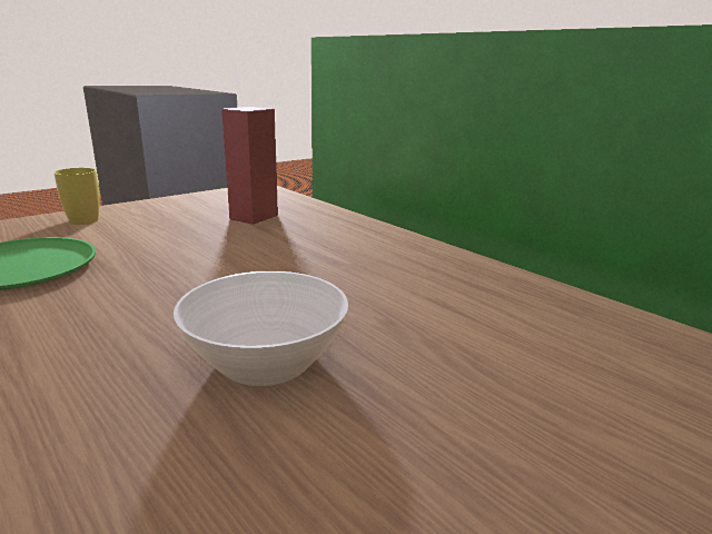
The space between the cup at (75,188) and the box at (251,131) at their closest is 6.3 inches.
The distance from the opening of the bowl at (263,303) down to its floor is 1.6 inches.
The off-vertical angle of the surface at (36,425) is 90°.
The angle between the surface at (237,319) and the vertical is 35°.
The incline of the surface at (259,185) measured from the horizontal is 90°.
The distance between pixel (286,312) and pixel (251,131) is 12.2 inches.
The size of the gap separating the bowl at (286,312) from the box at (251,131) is 10.6 inches.
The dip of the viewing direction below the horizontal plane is 22°.
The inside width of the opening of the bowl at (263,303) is 4.4 inches.
